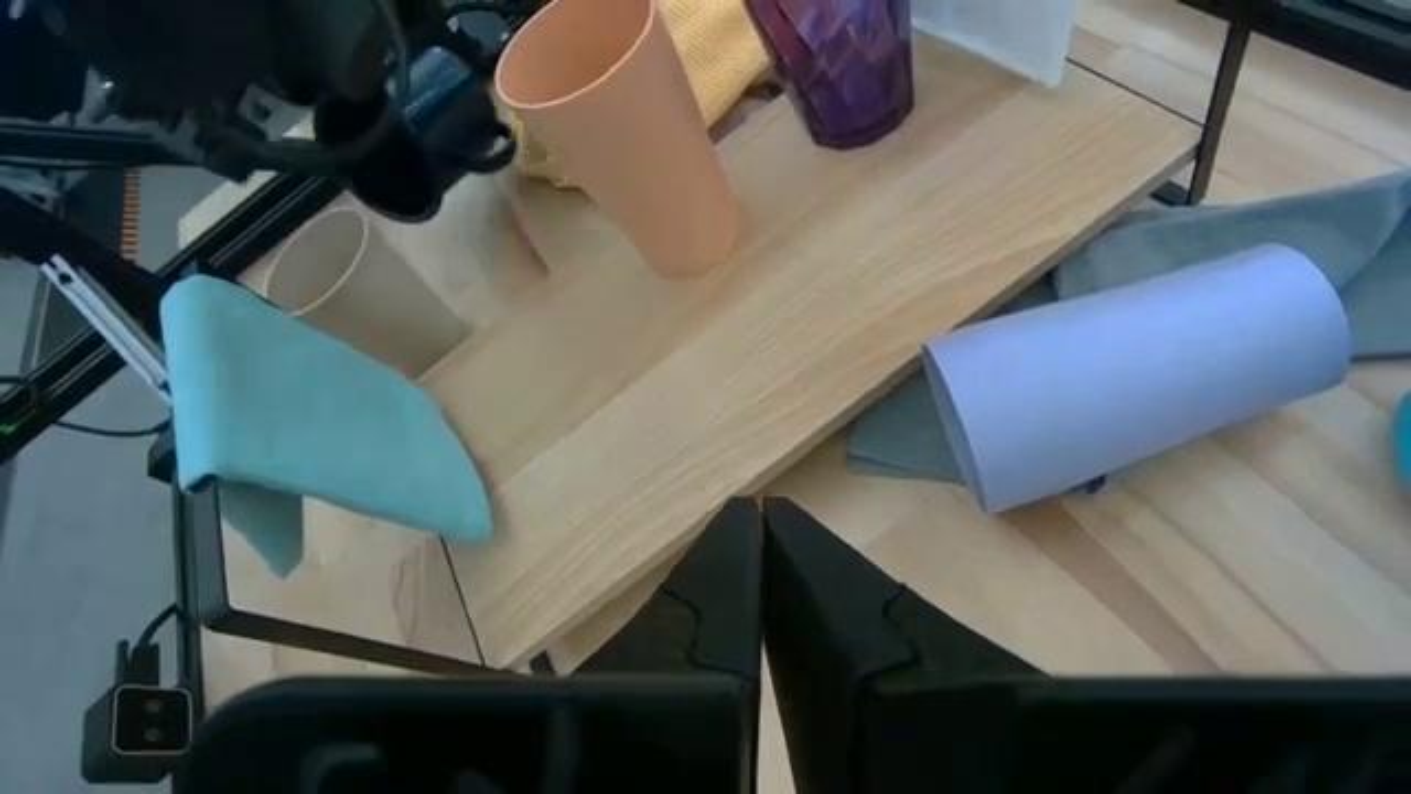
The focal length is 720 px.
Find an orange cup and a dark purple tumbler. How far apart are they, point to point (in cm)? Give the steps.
Orange cup: pixel (658, 201), depth ≈ 34.1 cm
Dark purple tumbler: pixel (834, 40), depth ≈ 33.6 cm
Difference in the image plane ≈ 11.1 cm
Depth difference = 34.1 − 33.6 = 0.5 cm
Straight-line distance = √(difference in the image plane² + depth difference²) = √(11.1² + 0.5²) = 11.1 cm
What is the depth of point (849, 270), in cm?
35.5
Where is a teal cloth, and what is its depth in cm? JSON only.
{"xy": [300, 422], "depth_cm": 30.1}
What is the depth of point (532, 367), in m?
0.407
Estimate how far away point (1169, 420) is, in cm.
25.9
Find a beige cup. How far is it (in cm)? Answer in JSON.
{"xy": [345, 285], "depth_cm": 40.5}
